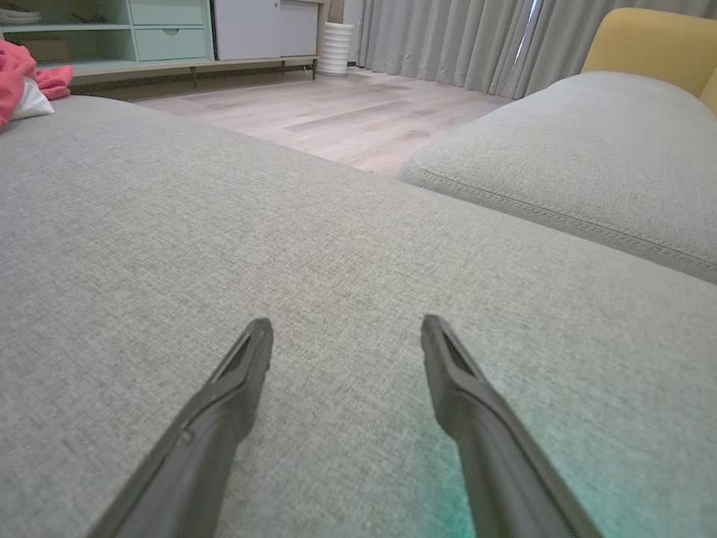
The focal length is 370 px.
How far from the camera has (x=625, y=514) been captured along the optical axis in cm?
8.5

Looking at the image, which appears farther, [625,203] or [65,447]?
[625,203]

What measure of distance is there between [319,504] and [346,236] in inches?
4.85

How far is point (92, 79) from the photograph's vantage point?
1833 mm

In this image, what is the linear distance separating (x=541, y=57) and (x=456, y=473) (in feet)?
12.029

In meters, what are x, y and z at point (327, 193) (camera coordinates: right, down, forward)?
(-0.019, -0.046, 0.230)

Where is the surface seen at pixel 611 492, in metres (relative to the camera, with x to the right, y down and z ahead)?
(0.065, 0.057, 0.090)

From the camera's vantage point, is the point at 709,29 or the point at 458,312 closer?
the point at 458,312

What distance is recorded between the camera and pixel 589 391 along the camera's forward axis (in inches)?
4.61

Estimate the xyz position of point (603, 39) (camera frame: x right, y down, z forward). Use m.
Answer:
(1.353, -1.271, 2.134)

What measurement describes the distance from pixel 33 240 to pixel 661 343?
0.863 feet

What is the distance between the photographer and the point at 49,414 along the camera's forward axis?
0.088 m

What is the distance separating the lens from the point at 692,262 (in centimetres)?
33.9

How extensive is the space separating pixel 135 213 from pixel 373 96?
2715 mm

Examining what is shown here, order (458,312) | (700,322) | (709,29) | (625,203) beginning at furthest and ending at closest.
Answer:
(709,29)
(625,203)
(700,322)
(458,312)

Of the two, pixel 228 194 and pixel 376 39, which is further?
pixel 376 39

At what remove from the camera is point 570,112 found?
26.64 inches

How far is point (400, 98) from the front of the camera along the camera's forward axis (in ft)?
8.787

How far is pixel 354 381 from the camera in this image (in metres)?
0.108

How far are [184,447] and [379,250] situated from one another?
12.5cm

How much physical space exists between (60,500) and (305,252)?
0.116 metres

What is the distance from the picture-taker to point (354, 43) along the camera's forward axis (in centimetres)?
366.0

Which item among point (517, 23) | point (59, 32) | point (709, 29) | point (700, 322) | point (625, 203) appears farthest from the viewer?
point (517, 23)
